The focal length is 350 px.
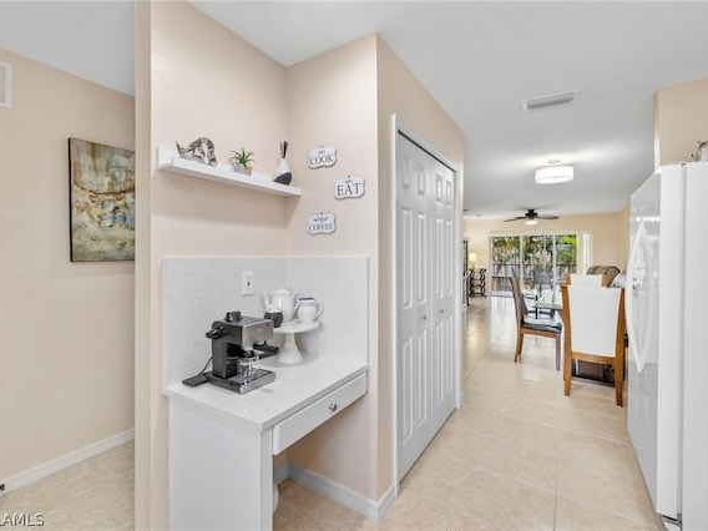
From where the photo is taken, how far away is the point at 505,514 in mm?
1764

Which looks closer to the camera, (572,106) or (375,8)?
(375,8)

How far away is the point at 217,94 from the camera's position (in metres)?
1.64

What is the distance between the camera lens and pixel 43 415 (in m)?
2.01

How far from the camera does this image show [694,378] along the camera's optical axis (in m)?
1.49

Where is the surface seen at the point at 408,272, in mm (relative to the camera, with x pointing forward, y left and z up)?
(2062, -324, -40)

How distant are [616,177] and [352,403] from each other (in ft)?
16.7

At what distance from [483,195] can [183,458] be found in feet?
19.7

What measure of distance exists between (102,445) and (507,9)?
11.1 feet

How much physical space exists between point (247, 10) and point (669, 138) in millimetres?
2555

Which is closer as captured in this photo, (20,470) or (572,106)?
(20,470)

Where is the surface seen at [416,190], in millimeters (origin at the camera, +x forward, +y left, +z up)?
(2172, -396, 473)

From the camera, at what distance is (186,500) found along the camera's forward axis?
1.37 meters

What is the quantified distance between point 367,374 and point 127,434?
1.86 m

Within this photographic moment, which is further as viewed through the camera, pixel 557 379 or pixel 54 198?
pixel 557 379

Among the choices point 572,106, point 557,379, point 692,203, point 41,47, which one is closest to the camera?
point 692,203

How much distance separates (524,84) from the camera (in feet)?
7.39

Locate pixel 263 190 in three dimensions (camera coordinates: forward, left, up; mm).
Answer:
(1807, 469, 393)

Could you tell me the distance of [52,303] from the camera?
2.04 meters

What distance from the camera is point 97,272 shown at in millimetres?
2226

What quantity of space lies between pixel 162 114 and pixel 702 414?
8.53 feet

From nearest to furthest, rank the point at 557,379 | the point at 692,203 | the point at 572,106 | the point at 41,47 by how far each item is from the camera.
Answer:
1. the point at 692,203
2. the point at 41,47
3. the point at 572,106
4. the point at 557,379

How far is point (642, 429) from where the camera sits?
6.29 feet
